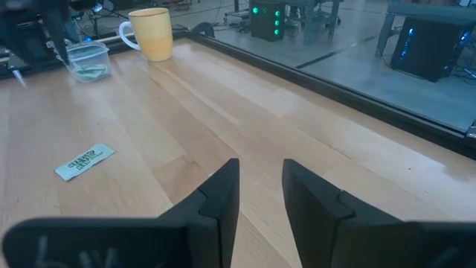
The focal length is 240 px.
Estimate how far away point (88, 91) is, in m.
0.463
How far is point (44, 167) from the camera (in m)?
0.297
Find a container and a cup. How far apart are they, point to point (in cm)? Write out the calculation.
Container: pixel (88, 67), depth ≈ 47.9 cm
Cup: pixel (149, 23), depth ≈ 51.1 cm
Difference across the image ≈ 15.2 cm
Depth difference = 51.1 − 47.9 = 3.2 cm
Straight-line distance = √(difference across the image² + depth difference²) = √(15.2² + 3.2²) = 15.5 cm
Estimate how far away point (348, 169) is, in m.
0.269
